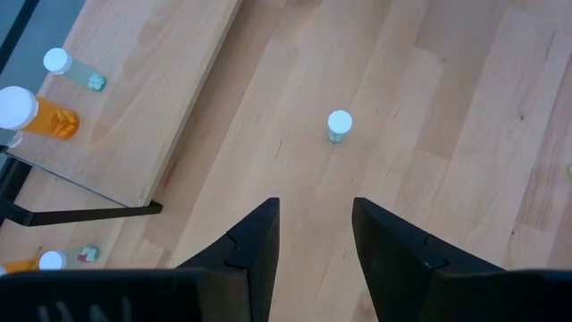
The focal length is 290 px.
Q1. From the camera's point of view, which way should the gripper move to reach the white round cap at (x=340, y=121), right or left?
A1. right

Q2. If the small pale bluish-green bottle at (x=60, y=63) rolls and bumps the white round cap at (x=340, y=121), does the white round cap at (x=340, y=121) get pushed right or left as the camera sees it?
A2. right

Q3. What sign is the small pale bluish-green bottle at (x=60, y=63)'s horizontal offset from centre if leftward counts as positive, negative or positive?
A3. positive

